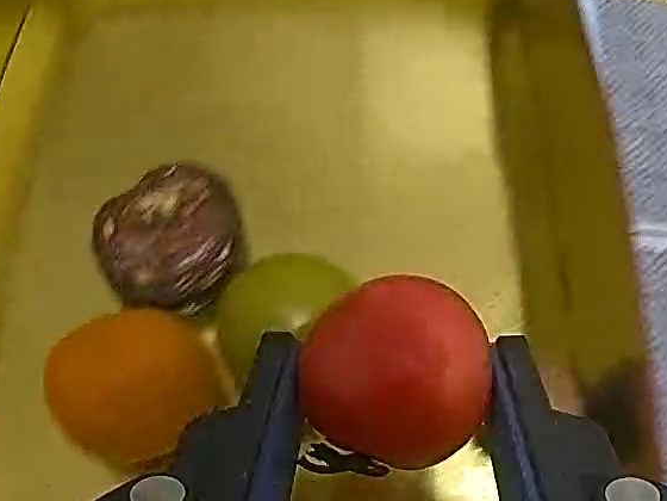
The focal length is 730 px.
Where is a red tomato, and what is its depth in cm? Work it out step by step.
Location: (397, 365)
Endpoints: (299, 372), (491, 372)
Span in the image = 491 − 299 = 192 px
Real span ≈ 2.8 cm
Depth = focal length × real span / span in the image = 730 × 2.8 / 192 = 10.6 cm
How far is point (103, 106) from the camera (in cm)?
21.3
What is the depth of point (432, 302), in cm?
10.6
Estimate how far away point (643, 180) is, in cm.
21.7
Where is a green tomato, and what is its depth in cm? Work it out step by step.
Location: (284, 290)
Endpoints: (217, 343), (329, 262)
Span in the image = √((329 − 217)² + (343 − 262)²) = 138 px
Real span ≈ 3.0 cm
Depth = focal length × real span / span in the image = 730 × 3.0 / 138 = 15.9 cm
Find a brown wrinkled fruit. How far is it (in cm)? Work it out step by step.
Location: (164, 241)
Endpoints: (110, 283), (234, 200)
Span in the image = √((234 − 110)² + (283 − 200)²) = 149 px
Real span ≈ 3.7 cm
Depth = focal length × real span / span in the image = 730 × 3.7 / 149 = 18.1 cm
